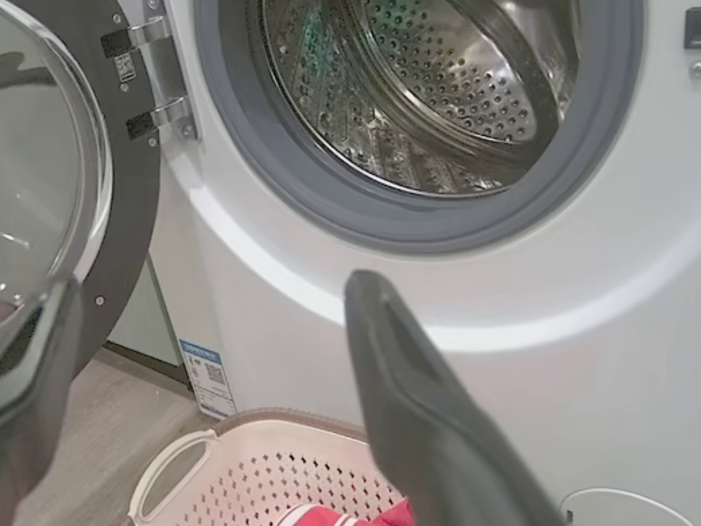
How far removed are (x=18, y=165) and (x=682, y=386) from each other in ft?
1.690

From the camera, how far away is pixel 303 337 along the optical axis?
679 mm

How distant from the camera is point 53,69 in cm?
49.0

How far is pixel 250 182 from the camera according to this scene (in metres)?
0.636

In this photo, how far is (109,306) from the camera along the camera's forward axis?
1.927 ft

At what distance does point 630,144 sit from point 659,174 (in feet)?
0.083

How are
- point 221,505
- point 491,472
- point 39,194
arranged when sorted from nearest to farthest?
1. point 491,472
2. point 39,194
3. point 221,505

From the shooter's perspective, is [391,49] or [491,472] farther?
[391,49]

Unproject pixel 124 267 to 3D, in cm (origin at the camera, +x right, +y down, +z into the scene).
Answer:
(-21.0, 0.6, 59.6)

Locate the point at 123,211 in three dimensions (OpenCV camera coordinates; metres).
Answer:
(-0.207, -0.047, 0.583)

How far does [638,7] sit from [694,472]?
33.1 centimetres

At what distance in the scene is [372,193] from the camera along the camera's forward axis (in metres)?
0.613

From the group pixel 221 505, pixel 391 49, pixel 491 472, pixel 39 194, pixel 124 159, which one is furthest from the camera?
pixel 391 49

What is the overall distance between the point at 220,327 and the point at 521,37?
0.472m

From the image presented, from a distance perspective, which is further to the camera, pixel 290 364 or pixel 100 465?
pixel 100 465

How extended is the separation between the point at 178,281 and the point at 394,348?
687mm

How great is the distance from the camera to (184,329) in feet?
2.613

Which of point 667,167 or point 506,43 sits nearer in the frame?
point 667,167

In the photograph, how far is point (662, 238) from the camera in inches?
18.47

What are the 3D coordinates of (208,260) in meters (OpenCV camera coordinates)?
(-0.152, -0.001, 0.700)

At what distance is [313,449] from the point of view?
2.208 ft

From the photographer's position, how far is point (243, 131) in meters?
0.609

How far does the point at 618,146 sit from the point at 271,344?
393mm
